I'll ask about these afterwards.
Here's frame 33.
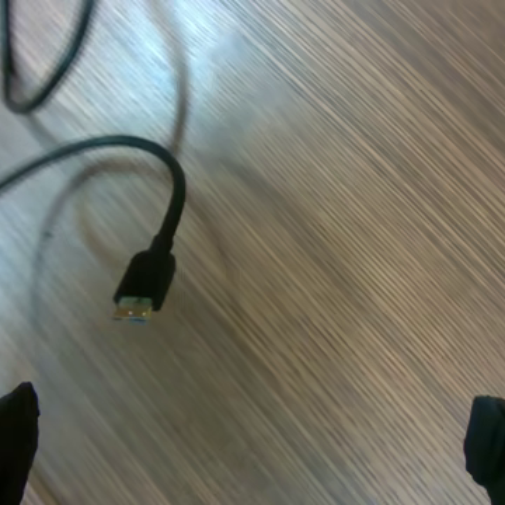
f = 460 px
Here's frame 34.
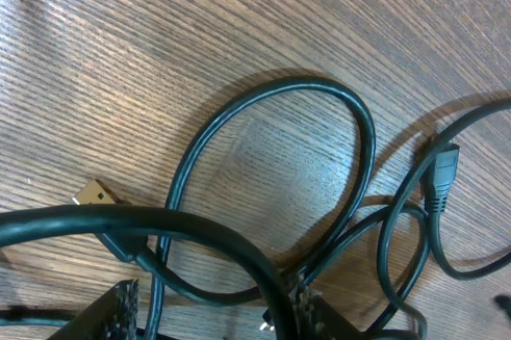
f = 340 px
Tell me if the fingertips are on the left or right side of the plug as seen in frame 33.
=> right
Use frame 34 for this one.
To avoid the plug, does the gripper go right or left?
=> left
